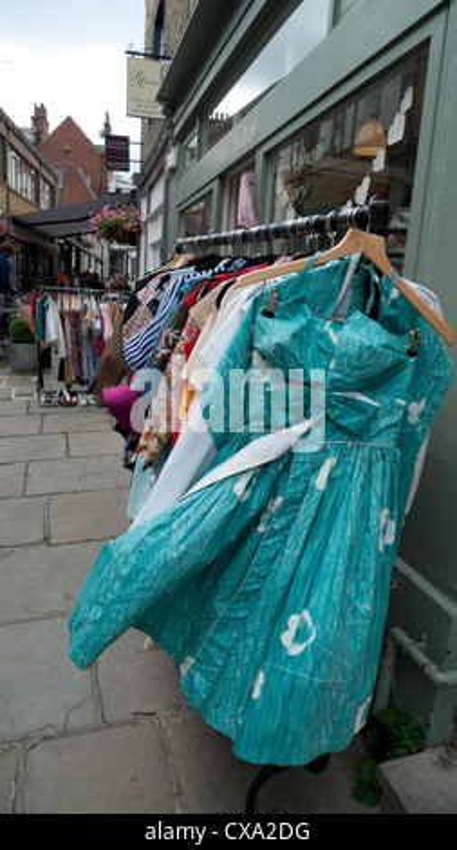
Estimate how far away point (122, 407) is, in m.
2.061
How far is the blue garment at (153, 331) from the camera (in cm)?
217.8
